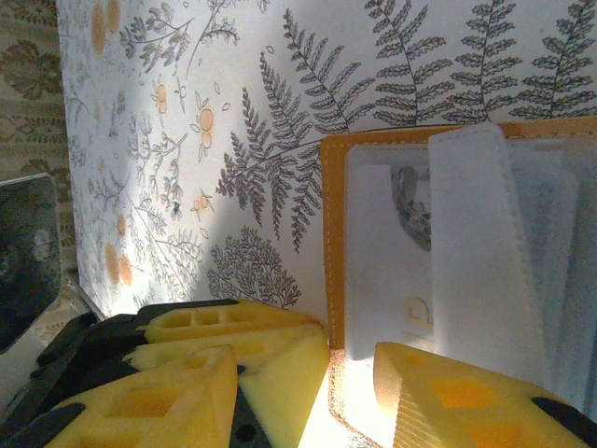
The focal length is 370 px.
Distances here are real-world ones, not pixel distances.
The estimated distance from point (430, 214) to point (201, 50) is fifteen centimetres.
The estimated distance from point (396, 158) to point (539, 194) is four centimetres.
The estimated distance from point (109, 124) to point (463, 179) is thirty centimetres.
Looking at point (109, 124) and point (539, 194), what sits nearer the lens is point (539, 194).
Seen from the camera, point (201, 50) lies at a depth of eighteen centimetres.
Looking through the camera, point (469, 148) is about eight centimetres away.
